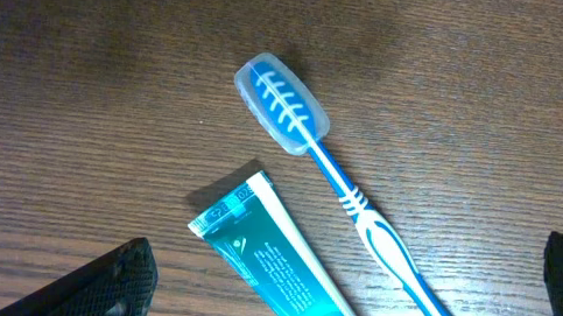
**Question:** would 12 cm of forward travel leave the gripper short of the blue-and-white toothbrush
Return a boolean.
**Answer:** false

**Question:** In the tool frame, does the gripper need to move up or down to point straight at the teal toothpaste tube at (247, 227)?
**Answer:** down

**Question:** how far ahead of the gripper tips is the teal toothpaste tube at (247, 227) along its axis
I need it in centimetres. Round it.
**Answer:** approximately 4 cm

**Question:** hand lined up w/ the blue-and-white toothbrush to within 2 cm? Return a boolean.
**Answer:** false

